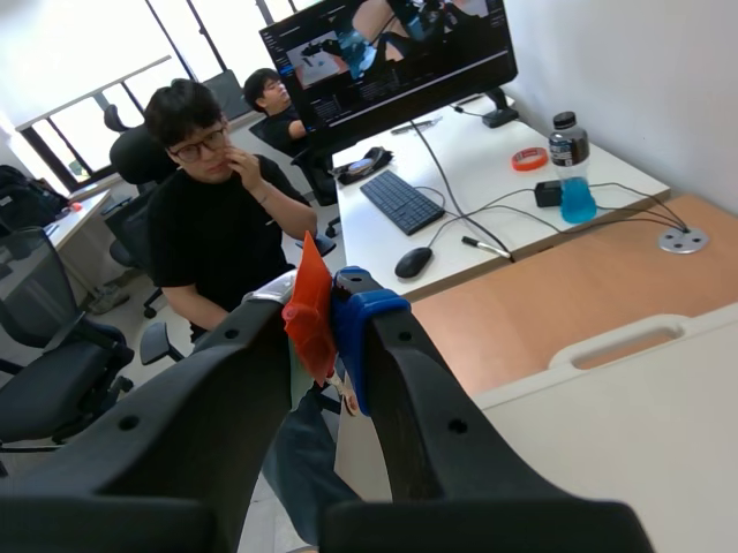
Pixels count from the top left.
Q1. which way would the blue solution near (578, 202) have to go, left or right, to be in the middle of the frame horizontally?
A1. left

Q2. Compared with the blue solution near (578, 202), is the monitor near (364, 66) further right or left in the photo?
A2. left

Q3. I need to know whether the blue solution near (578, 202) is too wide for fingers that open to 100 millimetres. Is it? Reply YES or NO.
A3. NO

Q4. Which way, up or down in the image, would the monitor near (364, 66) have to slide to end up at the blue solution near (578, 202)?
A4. down

